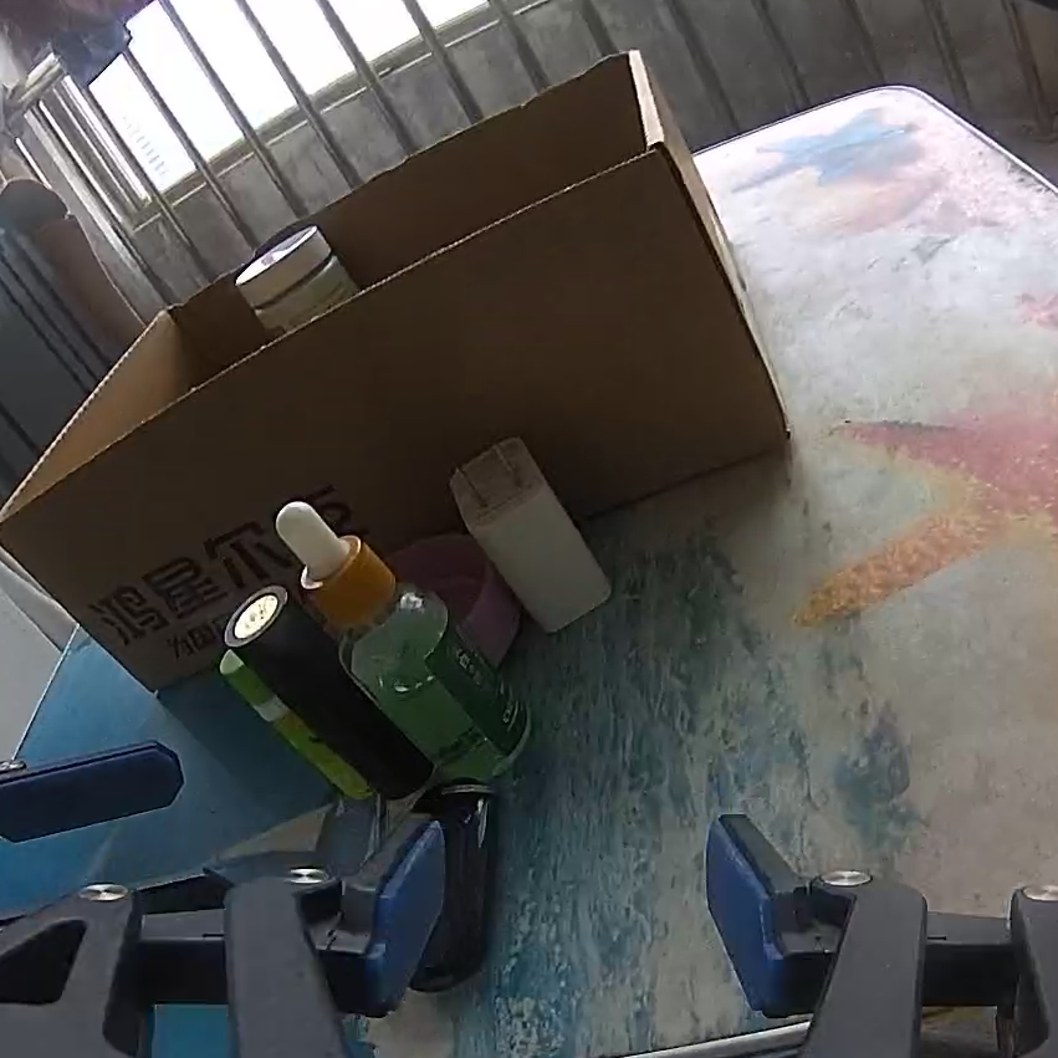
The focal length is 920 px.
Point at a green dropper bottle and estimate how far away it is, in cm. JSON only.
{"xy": [443, 695], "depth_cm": 24.3}
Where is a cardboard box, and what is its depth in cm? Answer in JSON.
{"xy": [546, 274], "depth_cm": 26.4}
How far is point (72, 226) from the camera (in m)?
1.229
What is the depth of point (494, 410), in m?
0.298
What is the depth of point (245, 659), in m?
0.231
